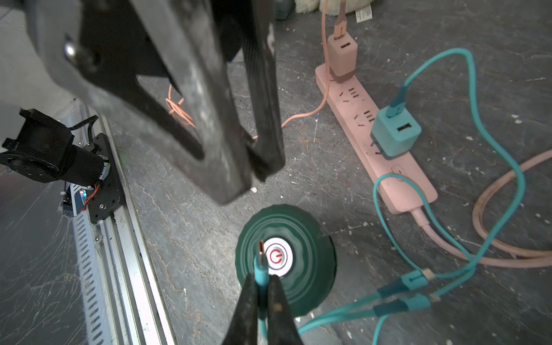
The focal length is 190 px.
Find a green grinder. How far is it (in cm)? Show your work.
Position in the image: (300, 250)
Edges: (243, 229), (333, 285)
Apparent size = sqrt((333 - 243)^2 + (285 - 229)^2) = 106 px
Physical size ≈ 7.9 cm
Depth = focal length * physical size / apparent size = 190 * 7.9 / 106 = 14.2 cm
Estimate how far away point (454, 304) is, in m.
0.193
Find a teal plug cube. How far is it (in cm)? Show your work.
Position in the image: (395, 131)
Edges: (378, 111), (408, 150)
Apparent size = sqrt((408 - 378)^2 + (150 - 111)^2) = 49 px
Physical size ≈ 5.1 cm
Depth = focal length * physical size / apparent size = 190 * 5.1 / 49 = 19.8 cm
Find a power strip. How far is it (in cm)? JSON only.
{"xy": [355, 109], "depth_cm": 26.2}
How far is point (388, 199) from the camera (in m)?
0.220
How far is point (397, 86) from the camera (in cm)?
28.6
